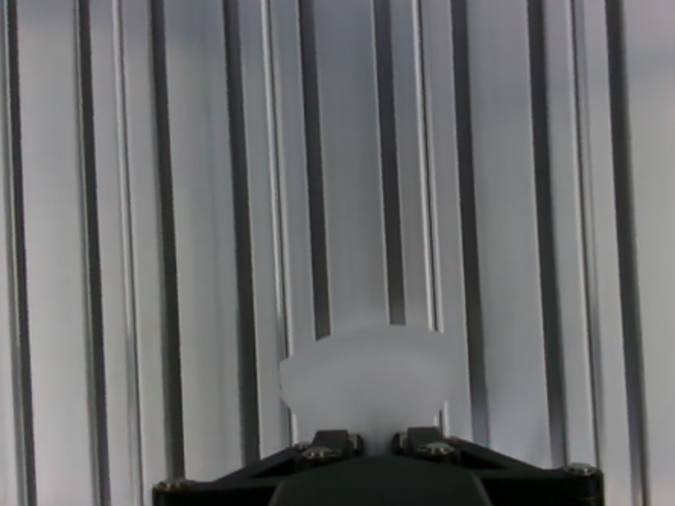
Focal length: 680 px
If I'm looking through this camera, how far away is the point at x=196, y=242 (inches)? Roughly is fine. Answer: 15 in
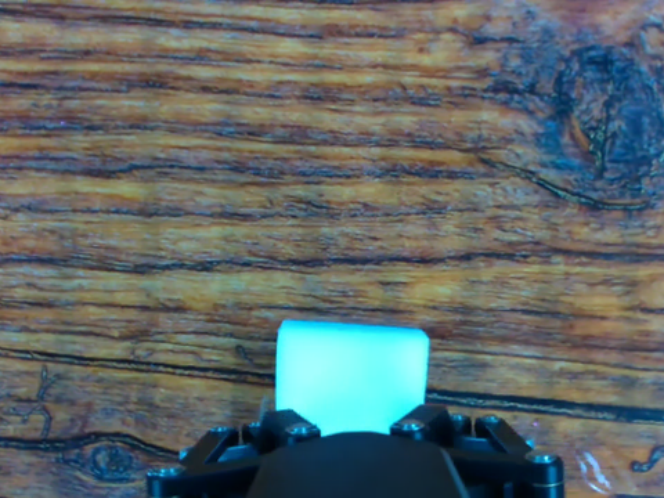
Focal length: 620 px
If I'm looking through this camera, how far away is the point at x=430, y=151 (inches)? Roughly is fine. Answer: 12 in
